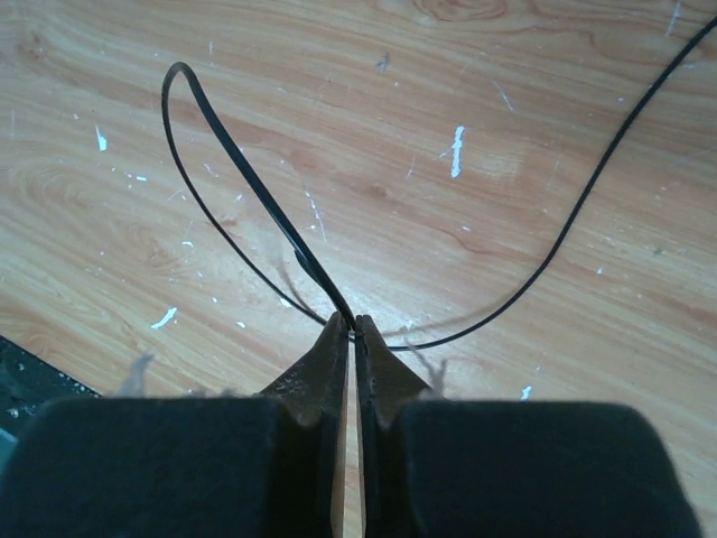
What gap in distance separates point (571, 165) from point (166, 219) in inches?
10.27

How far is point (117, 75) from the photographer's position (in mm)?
293

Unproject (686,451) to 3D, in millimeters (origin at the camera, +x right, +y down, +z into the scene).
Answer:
(174, 97, 227)

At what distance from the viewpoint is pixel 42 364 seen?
0.412 metres

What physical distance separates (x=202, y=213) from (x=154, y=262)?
0.209ft

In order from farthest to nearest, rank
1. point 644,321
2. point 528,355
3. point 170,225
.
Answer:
point 170,225 → point 528,355 → point 644,321

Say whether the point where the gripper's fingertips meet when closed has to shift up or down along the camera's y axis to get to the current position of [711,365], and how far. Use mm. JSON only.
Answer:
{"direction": "down", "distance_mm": 29}

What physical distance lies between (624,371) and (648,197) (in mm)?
91

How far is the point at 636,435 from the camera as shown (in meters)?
0.032

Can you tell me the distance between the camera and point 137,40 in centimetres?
28.0

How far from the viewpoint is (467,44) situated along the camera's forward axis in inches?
8.39

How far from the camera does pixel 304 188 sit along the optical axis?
265 millimetres

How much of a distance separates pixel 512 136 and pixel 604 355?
0.410 ft

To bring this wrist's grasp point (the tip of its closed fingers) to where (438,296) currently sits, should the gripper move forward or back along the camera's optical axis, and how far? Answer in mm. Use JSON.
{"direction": "forward", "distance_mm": 104}

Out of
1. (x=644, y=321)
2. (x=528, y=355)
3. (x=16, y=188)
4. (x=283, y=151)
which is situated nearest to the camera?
(x=644, y=321)

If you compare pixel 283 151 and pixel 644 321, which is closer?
pixel 644 321

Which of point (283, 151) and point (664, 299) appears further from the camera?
point (283, 151)

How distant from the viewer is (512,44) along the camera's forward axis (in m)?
0.206

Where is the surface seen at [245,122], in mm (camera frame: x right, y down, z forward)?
(-67, -88, 268)

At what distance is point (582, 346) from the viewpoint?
0.232 m

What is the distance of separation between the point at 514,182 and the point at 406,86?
7.5 centimetres

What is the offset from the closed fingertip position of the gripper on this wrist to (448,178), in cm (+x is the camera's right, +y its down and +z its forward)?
(5.6, -6.6, 8.4)

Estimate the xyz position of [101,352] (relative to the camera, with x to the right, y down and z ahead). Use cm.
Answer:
(-22.1, 7.5, 37.6)

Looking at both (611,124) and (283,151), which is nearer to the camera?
(611,124)

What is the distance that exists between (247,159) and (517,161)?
0.160 meters

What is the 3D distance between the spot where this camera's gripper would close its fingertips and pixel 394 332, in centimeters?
12.6

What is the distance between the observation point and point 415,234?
248mm
